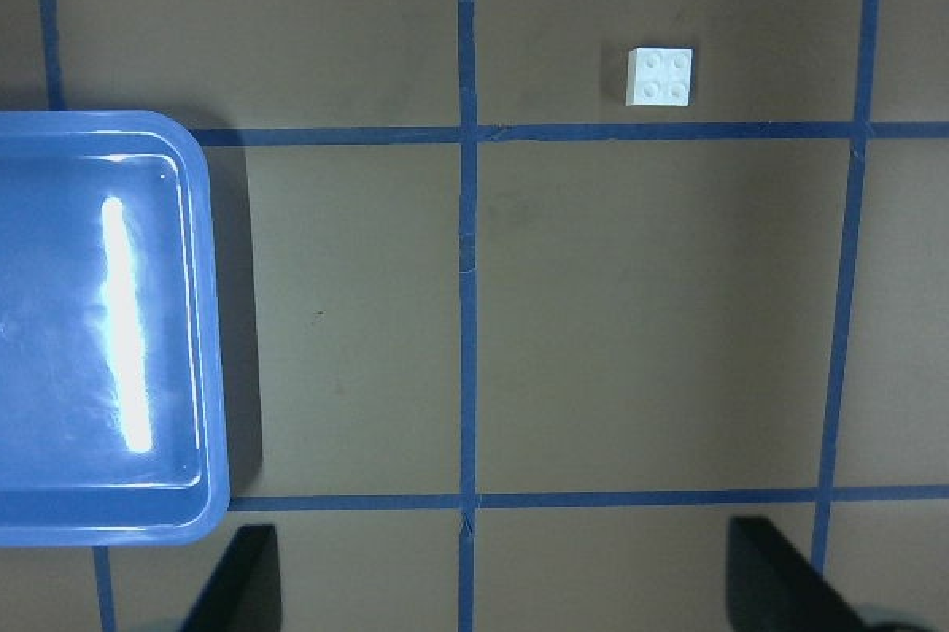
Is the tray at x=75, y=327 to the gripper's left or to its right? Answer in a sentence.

To reach the tray, the hand has to go left.

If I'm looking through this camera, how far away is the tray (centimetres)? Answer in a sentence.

The camera sees the tray at a depth of 46.1 cm.

